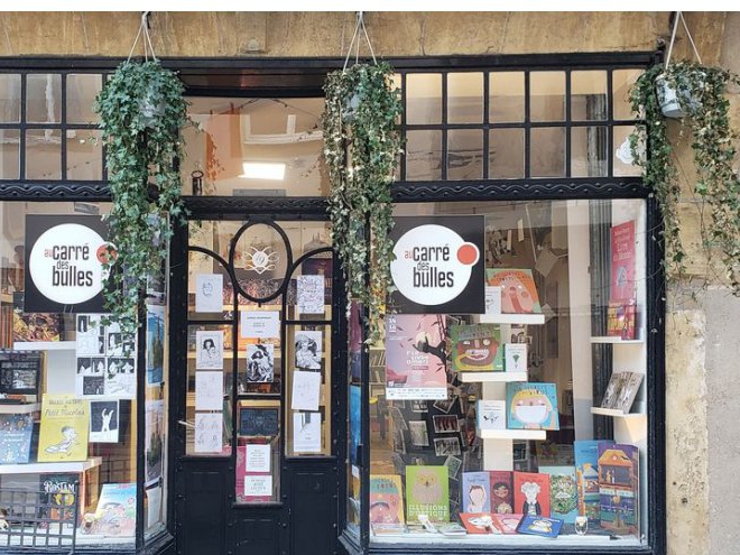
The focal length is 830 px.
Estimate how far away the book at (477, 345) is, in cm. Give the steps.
Edge pixels: (451, 348), (504, 348)
Actual size ≈ 32.0 cm
Size in pixels = 504 - 451 = 53 px
Distance = focal length * actual size / size in pixels = 830 * 32.0 / 53 = 501.1 cm
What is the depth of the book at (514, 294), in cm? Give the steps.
Edge pixels: (486, 285), (536, 285)
Actual size ≈ 29.7 cm
Size in pixels = 536 - 486 = 50 px
Distance = focal length * actual size / size in pixels = 830 * 29.7 / 50 = 493.0 cm
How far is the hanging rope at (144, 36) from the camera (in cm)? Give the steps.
Edge pixels: (149, 10), (145, 60)
Actual size ≈ 28.8 cm
Size in pixels = sqrt((149 - 145)^2 + (60 - 10)^2) = 50 px
Distance = focal length * actual size / size in pixels = 830 * 28.8 / 50 = 478.1 cm
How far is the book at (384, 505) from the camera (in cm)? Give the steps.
Edge pixels: (388, 474), (390, 529)
Actual size ≈ 33.1 cm
Size in pixels = sqrt((390 - 388)^2 + (529 - 474)^2) = 55 px
Distance = focal length * actual size / size in pixels = 830 * 33.1 / 55 = 499.5 cm
